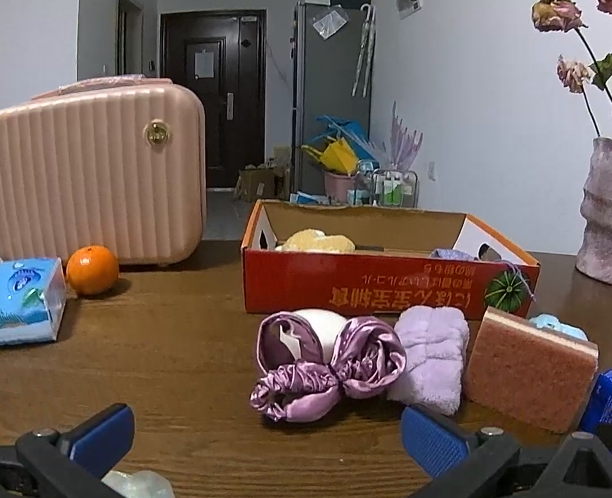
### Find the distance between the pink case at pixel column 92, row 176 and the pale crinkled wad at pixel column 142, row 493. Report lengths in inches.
16.7 inches

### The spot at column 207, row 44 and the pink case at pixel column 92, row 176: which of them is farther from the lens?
the spot at column 207, row 44

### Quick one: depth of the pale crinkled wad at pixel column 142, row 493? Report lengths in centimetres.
15.6 centimetres

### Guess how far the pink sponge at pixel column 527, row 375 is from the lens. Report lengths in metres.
0.277 metres

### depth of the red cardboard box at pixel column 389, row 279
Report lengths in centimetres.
42.4 centimetres

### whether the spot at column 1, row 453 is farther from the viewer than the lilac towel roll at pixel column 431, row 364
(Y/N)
N

